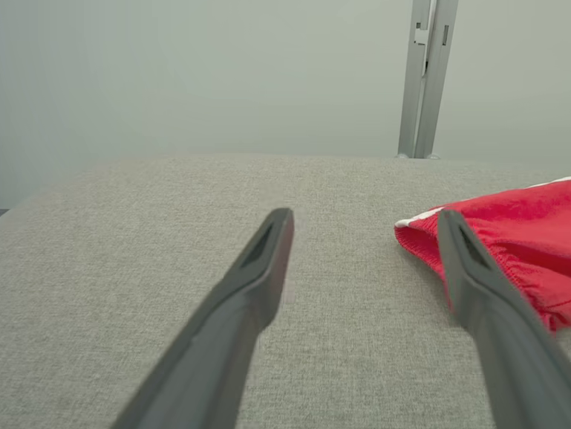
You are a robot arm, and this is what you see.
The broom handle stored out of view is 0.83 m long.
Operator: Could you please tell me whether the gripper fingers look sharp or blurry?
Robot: They look somewhat blurry.
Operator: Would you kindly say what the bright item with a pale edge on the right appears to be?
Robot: It appears to be a piece of red fabric with white trim, possibly a garment.
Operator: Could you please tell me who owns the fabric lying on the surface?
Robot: I'm sorry, but I can't tell who owns it from the photo.
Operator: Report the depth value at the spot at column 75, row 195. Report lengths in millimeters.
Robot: 429
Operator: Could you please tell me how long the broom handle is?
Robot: 0.83 m
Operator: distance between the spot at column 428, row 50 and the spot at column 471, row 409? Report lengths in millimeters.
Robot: 643
